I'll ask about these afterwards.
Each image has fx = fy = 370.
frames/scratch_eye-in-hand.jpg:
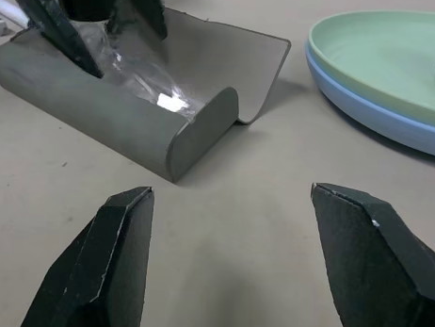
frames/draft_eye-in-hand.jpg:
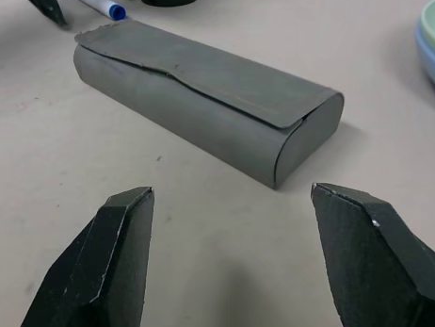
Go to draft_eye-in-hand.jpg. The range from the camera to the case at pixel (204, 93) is 16.5 cm.
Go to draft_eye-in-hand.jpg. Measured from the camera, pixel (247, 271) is 13.1 cm away.
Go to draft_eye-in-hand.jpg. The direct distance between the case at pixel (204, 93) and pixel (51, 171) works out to 8.1 cm.
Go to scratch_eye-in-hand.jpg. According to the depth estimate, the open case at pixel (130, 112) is 17.1 cm from the camera.
